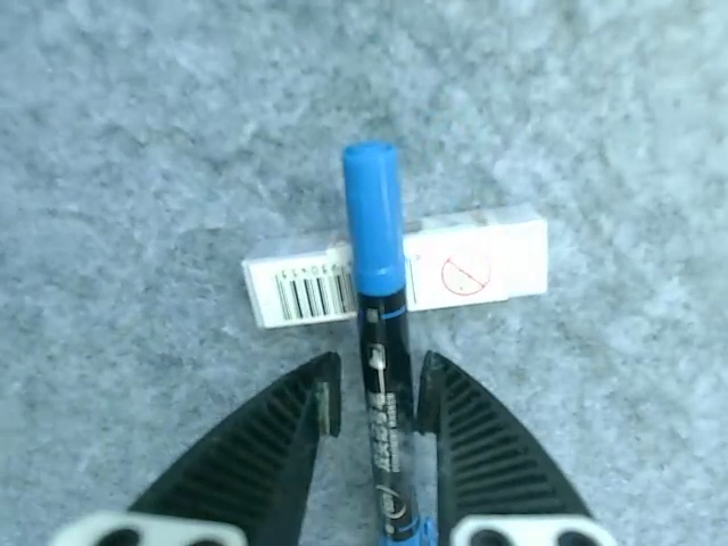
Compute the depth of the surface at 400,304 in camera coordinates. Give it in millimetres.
Around 101 mm.

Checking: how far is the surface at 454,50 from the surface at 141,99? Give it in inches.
Around 2.5 in.

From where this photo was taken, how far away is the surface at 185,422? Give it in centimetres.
Around 13.3 cm.

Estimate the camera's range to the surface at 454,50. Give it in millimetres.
Around 101 mm.

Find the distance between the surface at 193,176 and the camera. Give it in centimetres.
Around 11.0 cm.

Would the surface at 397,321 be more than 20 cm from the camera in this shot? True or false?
False.

